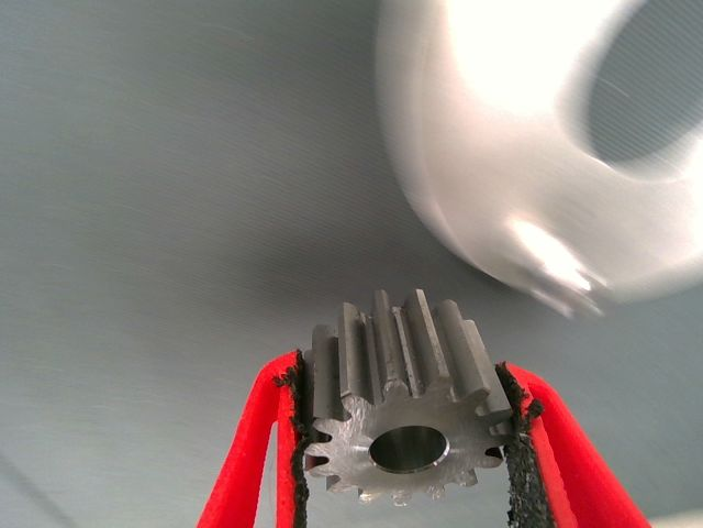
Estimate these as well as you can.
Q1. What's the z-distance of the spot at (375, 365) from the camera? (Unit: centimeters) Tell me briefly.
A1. Relative to the camera, the spot at (375, 365) sits at a depth of 8.0 cm.

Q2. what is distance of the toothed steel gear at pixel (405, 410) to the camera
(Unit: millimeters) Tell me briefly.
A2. The toothed steel gear at pixel (405, 410) lies at roughly 76 mm from the camera.

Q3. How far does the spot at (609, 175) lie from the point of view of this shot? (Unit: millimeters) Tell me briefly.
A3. Relative to the camera, the spot at (609, 175) sits at a depth of 115 mm.

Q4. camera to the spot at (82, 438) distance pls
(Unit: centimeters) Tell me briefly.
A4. From where the picture was taken, the spot at (82, 438) is about 16.1 cm away.

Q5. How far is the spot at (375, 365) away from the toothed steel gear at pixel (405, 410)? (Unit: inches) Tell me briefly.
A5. Straight-line distance, the spot at (375, 365) to the toothed steel gear at pixel (405, 410): 0.4 in.

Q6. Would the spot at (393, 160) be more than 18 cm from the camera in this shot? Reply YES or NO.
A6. NO

